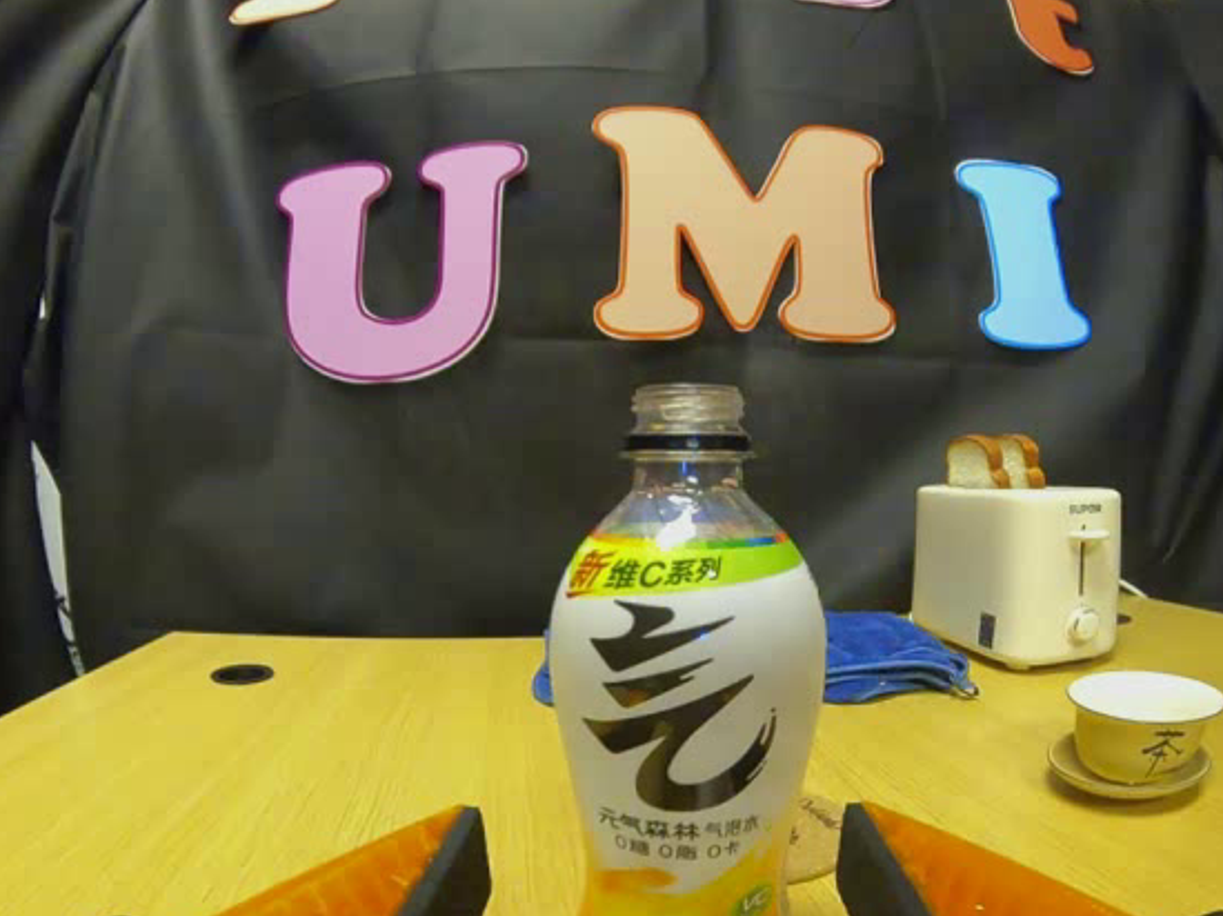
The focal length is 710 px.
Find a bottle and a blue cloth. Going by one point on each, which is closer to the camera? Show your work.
Bottle: at (690, 608), depth ≈ 14.3 cm
Blue cloth: at (888, 656), depth ≈ 52.9 cm
Depths: 14.3 < 52.9
Answer: bottle
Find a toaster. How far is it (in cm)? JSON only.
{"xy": [1015, 545], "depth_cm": 54.3}
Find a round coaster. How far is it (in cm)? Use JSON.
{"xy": [817, 819], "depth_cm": 30.9}
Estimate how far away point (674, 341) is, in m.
0.760
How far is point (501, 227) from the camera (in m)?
0.726
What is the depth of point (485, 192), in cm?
71.7
